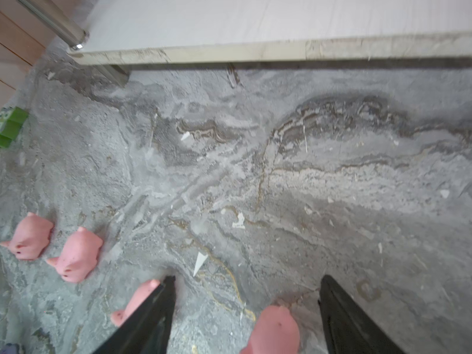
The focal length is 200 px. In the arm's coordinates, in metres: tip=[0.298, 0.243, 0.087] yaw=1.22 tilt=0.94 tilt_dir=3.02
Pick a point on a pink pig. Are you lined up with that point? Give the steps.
Pink pig: at (271, 330)
Where the gripper would land, going straight down: (277, 282)
Error right in the image ≈ -0.001 m
Error up in the image ≈ -0.026 m
Image right, in the arm's axes = (cos(yaw), sin(yaw)) = (cos(1.22), sin(1.22)) = (0.344, 0.939)
Image up, in the arm's axes = (-sin(yaw), cos(yaw)) = (-0.939, 0.344)
Move = error right × image right + error up × image up = -0.001 × (0.344, 0.939) + (-0.026) × (-0.939, 0.344) = (0.024, -0.010) m
New position = tip + move = (0.298, 0.243) + (0.024, -0.010) = (0.322, 0.233) m
Length of the move = √(0.024² + (-0.010)²) = 0.026 m
Lined up (within 0.02 m)? 0.026 ≥ 0.02, so no
